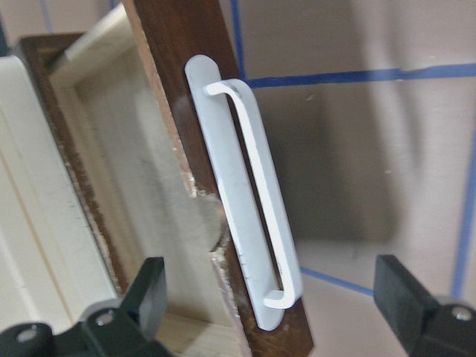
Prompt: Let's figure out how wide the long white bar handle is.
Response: 3.7cm

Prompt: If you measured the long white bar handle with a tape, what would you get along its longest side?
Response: 16.7cm

